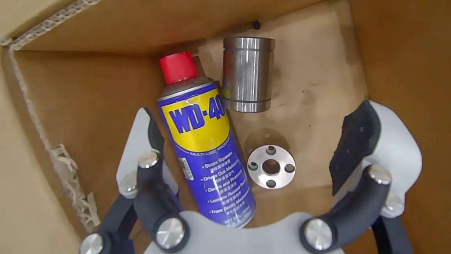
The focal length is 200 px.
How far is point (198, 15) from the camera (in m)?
0.14
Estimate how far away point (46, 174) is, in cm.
10.8
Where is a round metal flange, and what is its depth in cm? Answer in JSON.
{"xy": [272, 167], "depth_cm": 22.9}
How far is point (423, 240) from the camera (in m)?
0.15
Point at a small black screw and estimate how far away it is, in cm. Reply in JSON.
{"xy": [256, 23], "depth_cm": 20.6}
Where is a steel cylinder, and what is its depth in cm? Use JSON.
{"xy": [246, 74], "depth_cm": 17.7}
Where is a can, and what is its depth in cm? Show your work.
Location: (207, 139)
Edges: (174, 151), (233, 132)
Apparent size = √((233 − 174)² + (151 − 132)²) = 62 px
Actual size ≈ 6.0 cm
Distance from the camera = focal length × actual size / apparent size = 200 × 6.0 / 62 = 19.4 cm
